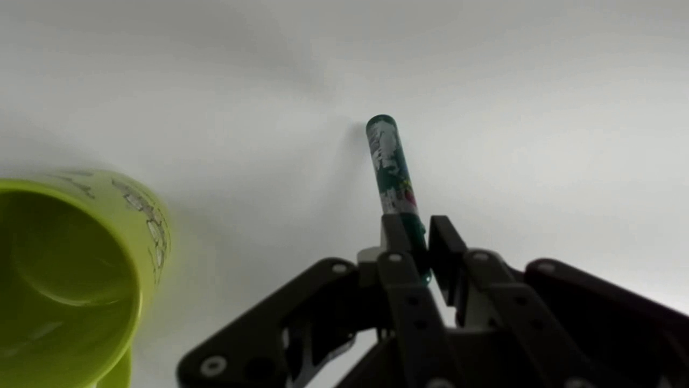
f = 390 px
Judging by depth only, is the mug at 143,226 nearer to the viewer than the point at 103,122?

yes

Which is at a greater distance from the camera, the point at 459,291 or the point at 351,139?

the point at 351,139

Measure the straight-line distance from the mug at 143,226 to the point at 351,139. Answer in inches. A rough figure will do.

about 5in

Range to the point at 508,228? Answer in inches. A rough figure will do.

about 12in

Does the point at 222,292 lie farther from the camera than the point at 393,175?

yes

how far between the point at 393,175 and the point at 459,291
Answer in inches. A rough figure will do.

about 3in

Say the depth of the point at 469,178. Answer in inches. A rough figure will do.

about 12in

